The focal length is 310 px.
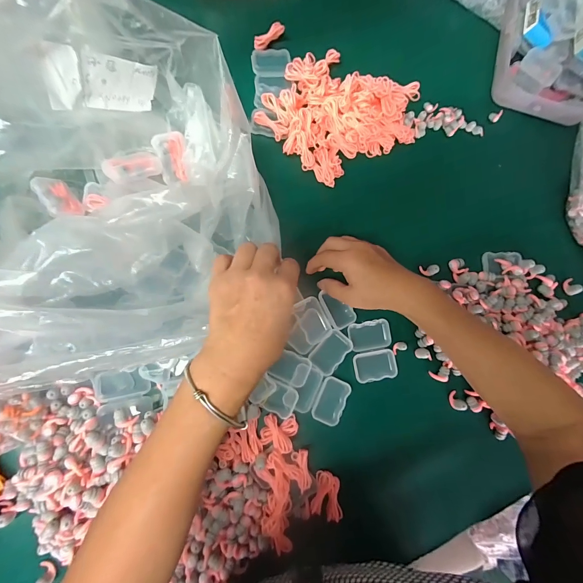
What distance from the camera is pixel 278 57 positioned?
17.21 inches

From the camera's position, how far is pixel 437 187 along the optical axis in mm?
469

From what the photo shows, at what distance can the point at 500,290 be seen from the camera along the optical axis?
16.42 inches

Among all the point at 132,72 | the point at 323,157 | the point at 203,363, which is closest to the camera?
the point at 203,363

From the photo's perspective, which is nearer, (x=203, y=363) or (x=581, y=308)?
(x=203, y=363)

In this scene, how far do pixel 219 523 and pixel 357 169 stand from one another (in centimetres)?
49.0

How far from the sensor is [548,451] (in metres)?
0.268

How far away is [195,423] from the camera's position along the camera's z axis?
0.223 metres

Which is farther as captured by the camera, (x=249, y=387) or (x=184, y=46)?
(x=184, y=46)

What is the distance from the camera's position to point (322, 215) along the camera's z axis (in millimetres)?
490

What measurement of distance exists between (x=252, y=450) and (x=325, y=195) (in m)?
0.372

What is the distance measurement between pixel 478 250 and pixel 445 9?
1.314ft

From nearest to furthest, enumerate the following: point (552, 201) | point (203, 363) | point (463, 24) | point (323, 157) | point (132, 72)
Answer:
point (203, 363)
point (132, 72)
point (323, 157)
point (552, 201)
point (463, 24)

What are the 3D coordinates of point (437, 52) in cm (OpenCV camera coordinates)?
(25.5, -41.9, 53.5)

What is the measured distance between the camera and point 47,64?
258 mm

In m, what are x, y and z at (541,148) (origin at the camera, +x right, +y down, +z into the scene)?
(0.371, -0.213, 0.454)

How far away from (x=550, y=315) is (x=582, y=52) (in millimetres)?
384

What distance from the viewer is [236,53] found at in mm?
500

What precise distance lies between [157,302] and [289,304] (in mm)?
194

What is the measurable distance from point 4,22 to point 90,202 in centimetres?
16.9

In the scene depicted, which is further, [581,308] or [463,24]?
[463,24]

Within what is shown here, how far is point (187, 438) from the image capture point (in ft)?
0.725

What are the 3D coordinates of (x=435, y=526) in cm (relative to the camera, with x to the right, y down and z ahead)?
(18.4, 30.1, 39.1)
